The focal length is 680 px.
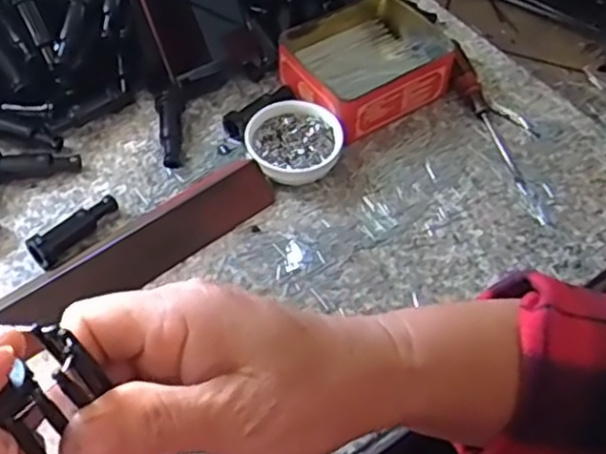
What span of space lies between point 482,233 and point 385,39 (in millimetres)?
223

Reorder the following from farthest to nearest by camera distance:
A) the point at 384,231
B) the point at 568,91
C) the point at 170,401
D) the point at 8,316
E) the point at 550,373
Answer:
the point at 568,91, the point at 384,231, the point at 8,316, the point at 550,373, the point at 170,401

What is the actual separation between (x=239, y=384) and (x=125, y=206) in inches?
12.18

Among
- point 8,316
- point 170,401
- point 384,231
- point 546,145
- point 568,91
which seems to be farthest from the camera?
point 568,91

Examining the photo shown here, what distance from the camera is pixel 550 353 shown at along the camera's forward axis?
0.29 m

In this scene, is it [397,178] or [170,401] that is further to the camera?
[397,178]

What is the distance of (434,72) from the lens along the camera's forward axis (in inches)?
21.97

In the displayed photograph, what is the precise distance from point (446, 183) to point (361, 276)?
0.11 m

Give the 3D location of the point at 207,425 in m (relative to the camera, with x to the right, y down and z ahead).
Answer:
(-0.029, 0.060, 0.220)

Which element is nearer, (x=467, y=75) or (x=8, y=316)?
(x=8, y=316)

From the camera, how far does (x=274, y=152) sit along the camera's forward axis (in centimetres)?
52.1

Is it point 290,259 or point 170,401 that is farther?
point 290,259

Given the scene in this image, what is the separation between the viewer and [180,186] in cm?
52.0

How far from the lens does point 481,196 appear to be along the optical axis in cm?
52.2

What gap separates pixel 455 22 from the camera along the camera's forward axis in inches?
25.50

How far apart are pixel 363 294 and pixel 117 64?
0.29m

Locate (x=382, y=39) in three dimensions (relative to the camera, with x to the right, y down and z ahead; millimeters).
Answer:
(75, -177, 626)

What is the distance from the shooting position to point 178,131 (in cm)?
53.8

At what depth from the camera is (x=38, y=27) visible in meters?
0.53

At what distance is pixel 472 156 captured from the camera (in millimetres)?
543

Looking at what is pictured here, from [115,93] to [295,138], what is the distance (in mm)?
155

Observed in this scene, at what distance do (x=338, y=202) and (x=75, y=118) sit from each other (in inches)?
8.52

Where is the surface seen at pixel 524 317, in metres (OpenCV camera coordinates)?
(0.094, 0.037, 0.297)
